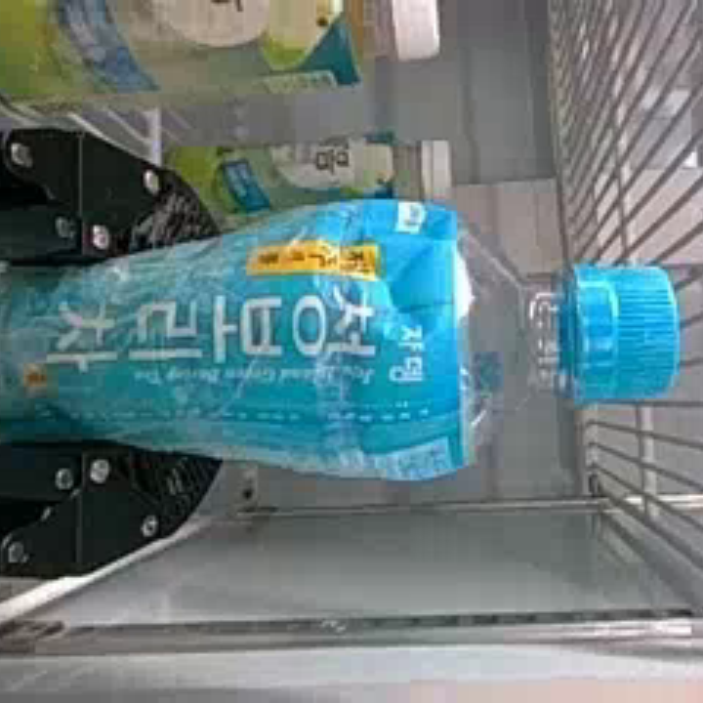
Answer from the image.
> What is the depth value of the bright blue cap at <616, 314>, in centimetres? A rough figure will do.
That's 13 cm.
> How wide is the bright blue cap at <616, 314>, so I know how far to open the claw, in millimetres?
I'd estimate 24 mm.
